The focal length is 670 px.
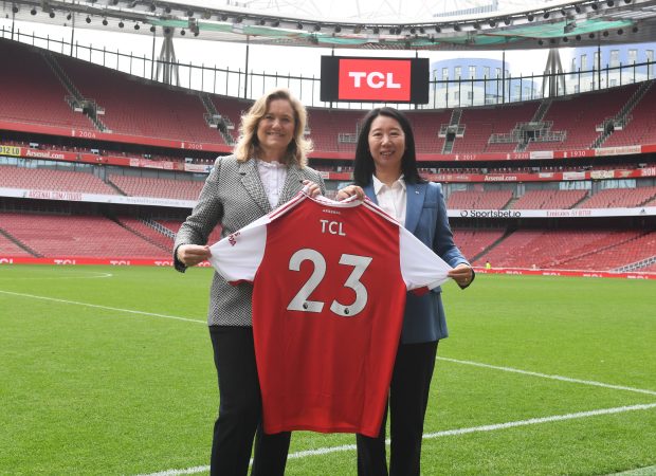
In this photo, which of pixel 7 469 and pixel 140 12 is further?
pixel 140 12

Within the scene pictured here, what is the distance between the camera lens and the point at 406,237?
3.41 metres

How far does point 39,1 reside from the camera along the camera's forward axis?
38.8m

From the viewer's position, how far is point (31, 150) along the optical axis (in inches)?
1828

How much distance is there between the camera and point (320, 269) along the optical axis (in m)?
3.32

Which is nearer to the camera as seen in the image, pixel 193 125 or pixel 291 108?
pixel 291 108

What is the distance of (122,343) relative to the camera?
30.3 ft

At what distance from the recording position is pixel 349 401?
3318 millimetres

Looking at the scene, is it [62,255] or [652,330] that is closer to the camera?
[652,330]

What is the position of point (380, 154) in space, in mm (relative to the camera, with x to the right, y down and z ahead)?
(273, -432, 3502)

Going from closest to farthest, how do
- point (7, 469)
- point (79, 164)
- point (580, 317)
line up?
point (7, 469) < point (580, 317) < point (79, 164)

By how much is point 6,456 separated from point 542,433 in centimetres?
368

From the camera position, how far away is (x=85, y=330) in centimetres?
1041

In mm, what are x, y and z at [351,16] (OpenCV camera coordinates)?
(1586, -14769, 44812)

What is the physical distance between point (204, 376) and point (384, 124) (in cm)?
442

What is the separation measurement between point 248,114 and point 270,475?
179cm

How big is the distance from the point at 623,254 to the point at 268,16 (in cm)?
2755

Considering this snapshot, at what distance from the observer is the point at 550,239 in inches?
1951

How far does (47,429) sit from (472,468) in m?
2.98

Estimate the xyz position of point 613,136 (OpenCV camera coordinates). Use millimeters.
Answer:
(21557, -7639, 50844)

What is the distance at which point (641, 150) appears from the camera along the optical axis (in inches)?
1870

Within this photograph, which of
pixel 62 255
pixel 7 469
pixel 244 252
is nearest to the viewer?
pixel 244 252

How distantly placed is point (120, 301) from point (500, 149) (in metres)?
44.9
